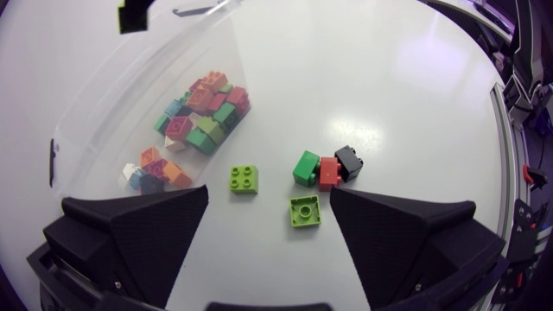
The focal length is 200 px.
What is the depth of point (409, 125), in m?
0.237
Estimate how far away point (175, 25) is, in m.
0.261
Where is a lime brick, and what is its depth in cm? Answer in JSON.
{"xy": [244, 180], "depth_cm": 23.0}
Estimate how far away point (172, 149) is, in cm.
20.4
